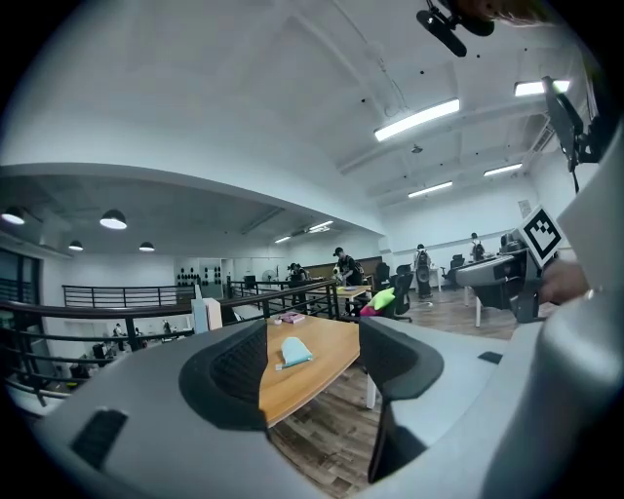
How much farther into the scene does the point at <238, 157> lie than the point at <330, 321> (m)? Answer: My estimate is 0.24 m.
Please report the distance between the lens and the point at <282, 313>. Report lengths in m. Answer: 1.65 m.
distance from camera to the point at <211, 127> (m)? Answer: About 1.15 m.
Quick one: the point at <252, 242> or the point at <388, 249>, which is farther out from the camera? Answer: The point at <252, 242> is further away.
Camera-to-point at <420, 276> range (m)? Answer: Roughly 3.43 m from the viewpoint.
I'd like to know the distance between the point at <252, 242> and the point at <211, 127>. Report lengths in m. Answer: It's about 4.77 m.
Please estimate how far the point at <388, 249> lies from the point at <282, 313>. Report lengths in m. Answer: Looks like 4.30 m.
